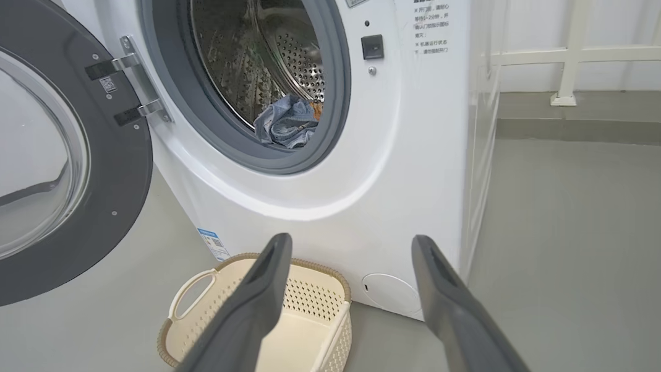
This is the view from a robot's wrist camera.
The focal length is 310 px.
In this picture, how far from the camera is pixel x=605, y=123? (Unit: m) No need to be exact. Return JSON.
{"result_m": 0.75}

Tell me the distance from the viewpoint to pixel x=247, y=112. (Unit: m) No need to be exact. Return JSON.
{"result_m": 0.56}

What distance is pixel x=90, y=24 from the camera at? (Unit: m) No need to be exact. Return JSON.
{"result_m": 0.44}

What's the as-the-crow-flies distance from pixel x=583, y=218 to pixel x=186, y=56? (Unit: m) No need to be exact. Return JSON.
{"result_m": 0.81}

